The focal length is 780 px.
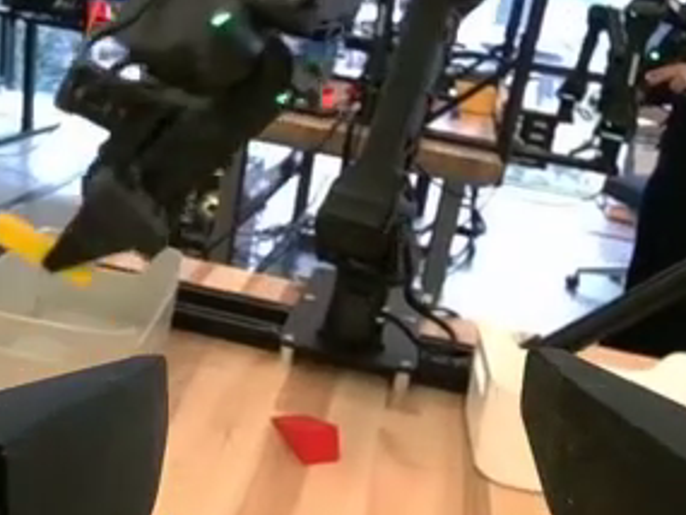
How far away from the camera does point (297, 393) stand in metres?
0.679

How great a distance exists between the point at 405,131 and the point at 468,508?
12.49 inches

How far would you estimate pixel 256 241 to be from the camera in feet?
9.425

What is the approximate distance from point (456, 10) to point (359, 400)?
0.348 meters

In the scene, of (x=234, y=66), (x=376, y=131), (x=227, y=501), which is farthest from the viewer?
(x=376, y=131)

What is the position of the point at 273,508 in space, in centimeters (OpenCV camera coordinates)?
(-4.8, 16.9, 52.3)

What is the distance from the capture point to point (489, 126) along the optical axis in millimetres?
2274

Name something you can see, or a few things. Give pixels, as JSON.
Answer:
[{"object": "tray", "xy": [61, 321]}]

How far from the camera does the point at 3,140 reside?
4.268 m

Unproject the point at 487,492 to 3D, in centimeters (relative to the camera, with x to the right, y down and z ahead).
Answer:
(10.5, 17.4, 59.2)

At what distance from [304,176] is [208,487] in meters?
2.743

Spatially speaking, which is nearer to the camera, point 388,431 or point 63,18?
point 388,431

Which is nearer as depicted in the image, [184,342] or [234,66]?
[234,66]

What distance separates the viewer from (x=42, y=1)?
4.180 m

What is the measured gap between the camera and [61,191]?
152.47 inches

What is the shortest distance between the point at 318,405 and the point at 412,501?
0.132m

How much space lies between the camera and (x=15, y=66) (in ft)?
15.284

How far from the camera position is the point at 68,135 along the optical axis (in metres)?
4.840
